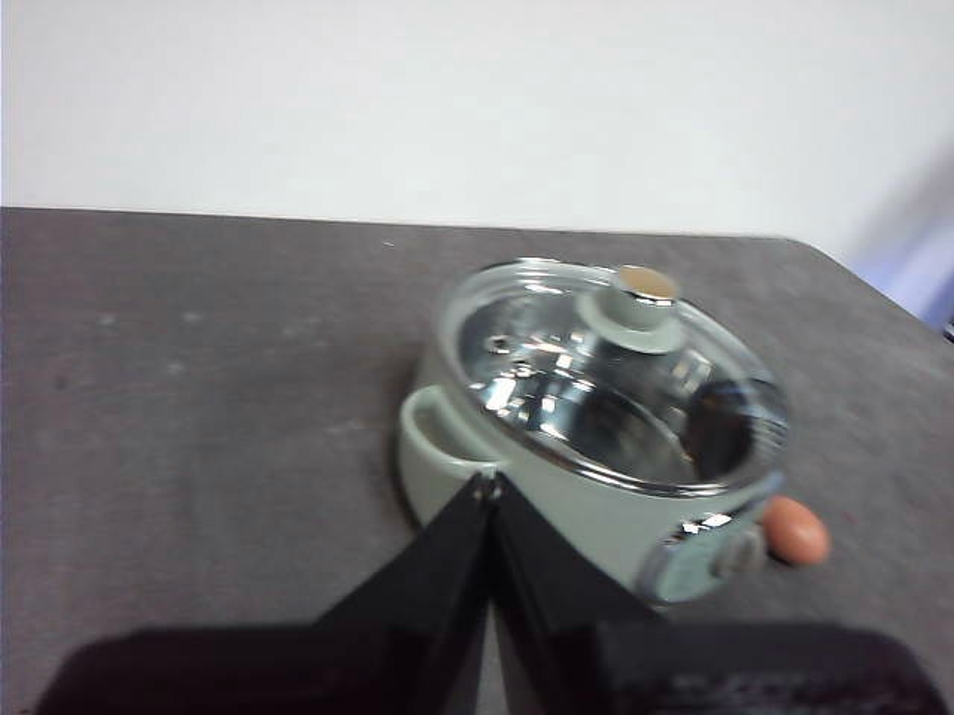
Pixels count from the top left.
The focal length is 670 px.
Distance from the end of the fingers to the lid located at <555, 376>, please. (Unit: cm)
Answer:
Estimated at 40.9 centimetres.
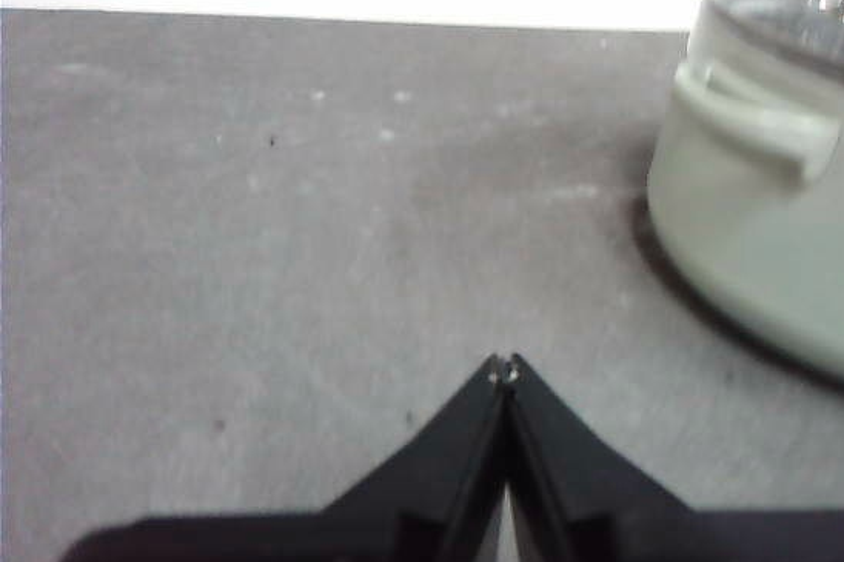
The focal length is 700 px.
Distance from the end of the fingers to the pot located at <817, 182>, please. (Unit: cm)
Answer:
Estimated at 18.8 centimetres.
